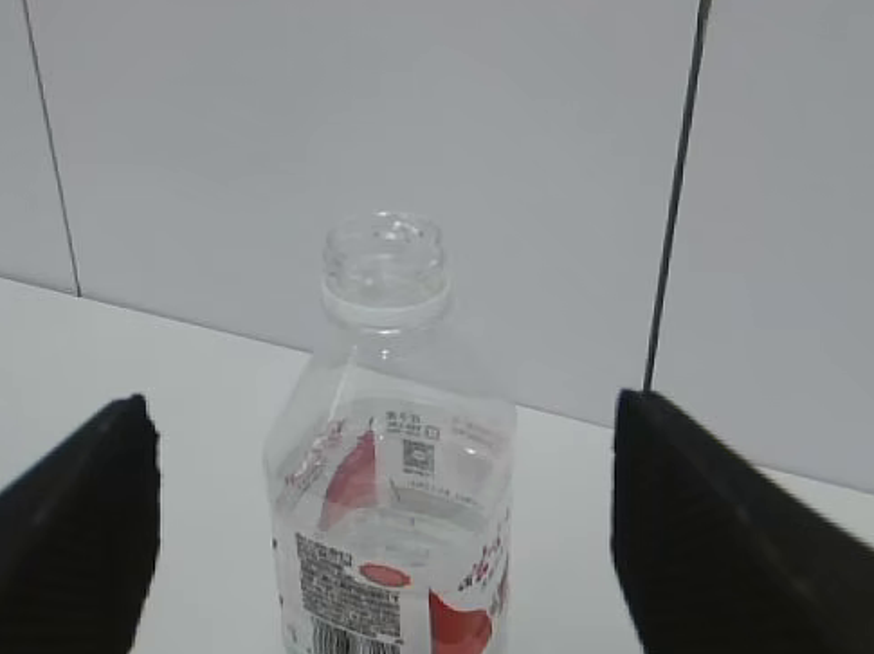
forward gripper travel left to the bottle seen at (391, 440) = 3.3 in
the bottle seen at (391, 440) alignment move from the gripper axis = right by 0.2 in, down by 2.3 in
